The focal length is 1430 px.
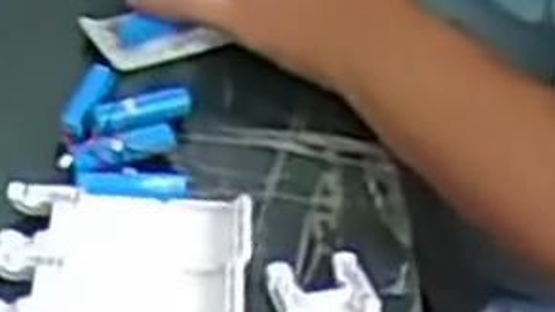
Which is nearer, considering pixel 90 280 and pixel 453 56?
pixel 90 280

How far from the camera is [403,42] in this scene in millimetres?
665

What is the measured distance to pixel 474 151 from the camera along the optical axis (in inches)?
24.21

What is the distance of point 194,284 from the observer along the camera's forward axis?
599 millimetres

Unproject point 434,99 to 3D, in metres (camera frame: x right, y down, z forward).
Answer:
(0.071, -0.025, 0.646)

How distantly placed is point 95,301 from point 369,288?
0.114 meters

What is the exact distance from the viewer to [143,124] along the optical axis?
0.664m

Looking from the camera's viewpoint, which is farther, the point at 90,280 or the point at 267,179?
the point at 267,179

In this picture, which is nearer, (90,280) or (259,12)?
(90,280)

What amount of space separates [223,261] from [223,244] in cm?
1.1

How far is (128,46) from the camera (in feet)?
2.404

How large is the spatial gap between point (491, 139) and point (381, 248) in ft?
0.224

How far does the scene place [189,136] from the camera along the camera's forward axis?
0.678 meters

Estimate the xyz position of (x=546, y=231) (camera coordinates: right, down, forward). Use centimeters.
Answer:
(11.1, 3.1, 59.1)

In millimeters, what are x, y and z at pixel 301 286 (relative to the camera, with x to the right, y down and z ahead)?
(10, 53, 584)

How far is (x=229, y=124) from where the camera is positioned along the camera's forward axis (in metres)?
0.691

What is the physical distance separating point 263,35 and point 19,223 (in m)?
0.164

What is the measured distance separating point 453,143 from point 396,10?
0.079 meters

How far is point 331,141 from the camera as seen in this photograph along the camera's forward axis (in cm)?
68.2

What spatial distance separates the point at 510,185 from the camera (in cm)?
59.6

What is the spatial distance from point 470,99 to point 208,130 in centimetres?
12.9
